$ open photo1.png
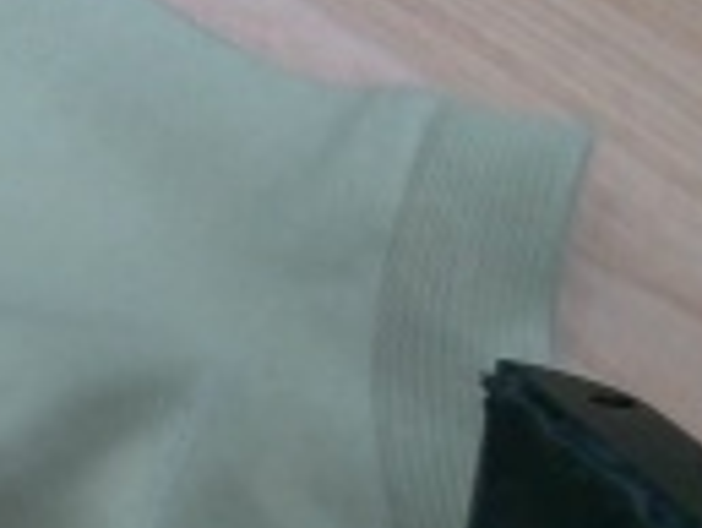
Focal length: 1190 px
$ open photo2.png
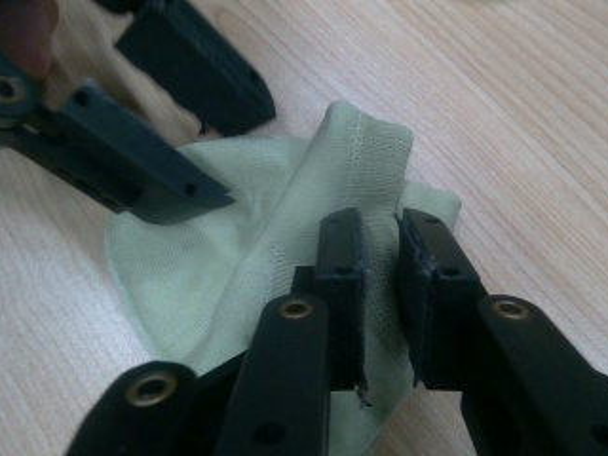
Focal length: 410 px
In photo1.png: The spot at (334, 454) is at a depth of 13.9 cm.
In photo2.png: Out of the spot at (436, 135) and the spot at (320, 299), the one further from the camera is the spot at (436, 135).
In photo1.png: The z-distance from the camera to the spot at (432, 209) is 15.5 cm.
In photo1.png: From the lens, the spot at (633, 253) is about 15.8 cm away.
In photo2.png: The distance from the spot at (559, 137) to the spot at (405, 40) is 6.3 cm.
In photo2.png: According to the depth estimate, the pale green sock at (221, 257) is 11.4 cm from the camera.
